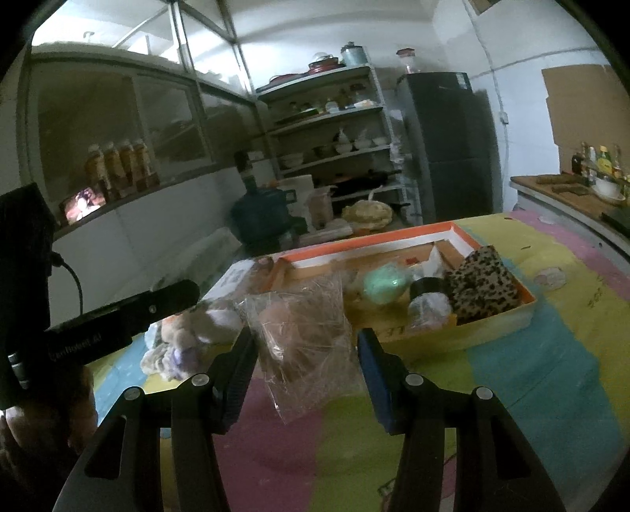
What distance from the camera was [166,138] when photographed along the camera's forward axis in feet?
2.641

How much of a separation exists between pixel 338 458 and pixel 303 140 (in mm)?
2251

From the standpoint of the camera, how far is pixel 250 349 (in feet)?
0.332

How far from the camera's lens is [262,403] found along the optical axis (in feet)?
0.630

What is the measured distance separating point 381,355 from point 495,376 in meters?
0.140

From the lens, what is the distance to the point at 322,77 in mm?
1523

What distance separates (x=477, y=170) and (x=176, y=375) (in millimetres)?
2190

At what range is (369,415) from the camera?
0.156 m

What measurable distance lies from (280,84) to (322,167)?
2.814 ft

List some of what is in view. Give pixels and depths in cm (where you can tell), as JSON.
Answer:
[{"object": "clear crinkly bag", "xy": [303, 335]}, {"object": "mint-green ball", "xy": [384, 284], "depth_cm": 23.4}, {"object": "leopard-print pouch", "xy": [482, 290], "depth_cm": 19.1}, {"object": "small dark-capped jar", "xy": [427, 301], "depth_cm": 20.0}]

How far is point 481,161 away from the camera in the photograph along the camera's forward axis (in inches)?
57.82

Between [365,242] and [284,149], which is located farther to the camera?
[284,149]

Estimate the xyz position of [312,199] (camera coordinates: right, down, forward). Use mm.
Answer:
(16, -422, 1430)

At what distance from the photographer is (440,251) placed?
1.087 feet

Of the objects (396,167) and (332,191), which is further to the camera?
(396,167)

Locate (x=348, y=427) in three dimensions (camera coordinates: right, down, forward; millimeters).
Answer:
(29, 118, 152)

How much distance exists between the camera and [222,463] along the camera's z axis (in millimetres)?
140

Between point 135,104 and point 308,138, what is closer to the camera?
point 135,104
